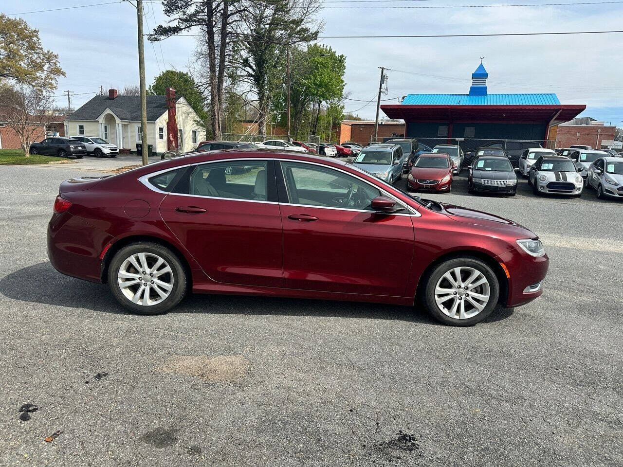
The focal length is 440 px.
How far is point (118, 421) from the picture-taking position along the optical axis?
272 cm

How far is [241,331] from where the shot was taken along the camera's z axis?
405cm

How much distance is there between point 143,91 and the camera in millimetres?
21922

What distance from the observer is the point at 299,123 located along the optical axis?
65.0m

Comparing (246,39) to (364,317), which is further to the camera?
(246,39)

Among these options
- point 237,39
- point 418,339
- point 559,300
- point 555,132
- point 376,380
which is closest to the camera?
point 376,380

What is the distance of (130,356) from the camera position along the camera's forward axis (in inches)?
138

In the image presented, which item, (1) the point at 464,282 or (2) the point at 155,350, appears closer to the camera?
(2) the point at 155,350

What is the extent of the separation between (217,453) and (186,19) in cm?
3103

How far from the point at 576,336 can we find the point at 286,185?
313cm

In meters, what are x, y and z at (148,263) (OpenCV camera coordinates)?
(-1.58, 0.29, 4.28)

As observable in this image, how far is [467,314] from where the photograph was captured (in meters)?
4.32

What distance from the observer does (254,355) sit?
3600 millimetres

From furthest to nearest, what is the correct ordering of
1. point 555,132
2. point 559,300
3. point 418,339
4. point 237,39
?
1. point 555,132
2. point 237,39
3. point 559,300
4. point 418,339

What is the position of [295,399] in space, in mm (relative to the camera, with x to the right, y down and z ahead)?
(-111, 1133, 3014)

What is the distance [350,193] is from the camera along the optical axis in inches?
171

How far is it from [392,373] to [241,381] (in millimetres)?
1146

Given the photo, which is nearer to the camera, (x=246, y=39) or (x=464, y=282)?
(x=464, y=282)

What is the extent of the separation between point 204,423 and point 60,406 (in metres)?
0.95

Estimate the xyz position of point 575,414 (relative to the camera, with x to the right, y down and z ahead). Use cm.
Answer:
(177, 122, 297)

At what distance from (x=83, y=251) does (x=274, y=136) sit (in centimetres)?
3690

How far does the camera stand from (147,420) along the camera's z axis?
8.99 ft

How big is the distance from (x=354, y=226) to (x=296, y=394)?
1691 mm
